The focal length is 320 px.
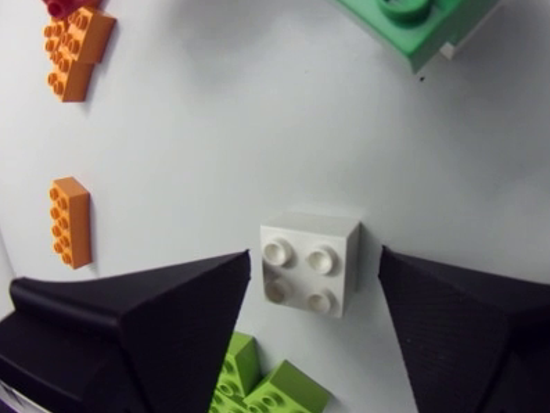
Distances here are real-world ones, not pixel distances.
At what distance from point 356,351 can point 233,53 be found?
14.0 cm

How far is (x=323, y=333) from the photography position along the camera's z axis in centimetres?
13.3

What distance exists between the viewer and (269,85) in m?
0.116

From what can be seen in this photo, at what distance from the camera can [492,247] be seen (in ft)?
0.299

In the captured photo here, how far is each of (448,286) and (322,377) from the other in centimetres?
10.1

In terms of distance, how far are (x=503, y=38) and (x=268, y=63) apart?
0.089 metres

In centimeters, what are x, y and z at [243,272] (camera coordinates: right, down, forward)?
(-1.2, 2.4, 11.4)

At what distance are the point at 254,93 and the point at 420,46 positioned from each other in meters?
0.087

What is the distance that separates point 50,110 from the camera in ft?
0.709

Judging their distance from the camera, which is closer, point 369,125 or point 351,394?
point 369,125

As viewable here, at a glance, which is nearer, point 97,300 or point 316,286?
point 97,300

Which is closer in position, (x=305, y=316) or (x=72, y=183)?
(x=305, y=316)

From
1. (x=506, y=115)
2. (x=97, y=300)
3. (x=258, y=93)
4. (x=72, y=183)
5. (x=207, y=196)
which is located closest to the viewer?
(x=97, y=300)

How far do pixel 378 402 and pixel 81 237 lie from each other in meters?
0.223

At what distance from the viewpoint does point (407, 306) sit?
93 mm

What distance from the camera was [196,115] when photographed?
13.7 centimetres

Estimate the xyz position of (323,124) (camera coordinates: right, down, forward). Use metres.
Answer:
(0.017, -0.030, 0.110)

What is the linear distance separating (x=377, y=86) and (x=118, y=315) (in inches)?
3.95

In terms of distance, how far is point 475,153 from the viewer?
87 millimetres

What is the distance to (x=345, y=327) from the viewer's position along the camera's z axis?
4.99 inches

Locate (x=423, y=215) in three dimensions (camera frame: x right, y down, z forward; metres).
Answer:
(0.051, 0.004, 0.101)

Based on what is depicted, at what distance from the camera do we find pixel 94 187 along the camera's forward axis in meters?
0.194

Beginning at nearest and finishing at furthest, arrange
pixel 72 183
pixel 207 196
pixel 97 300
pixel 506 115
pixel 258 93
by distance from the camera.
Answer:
pixel 97 300
pixel 506 115
pixel 258 93
pixel 207 196
pixel 72 183
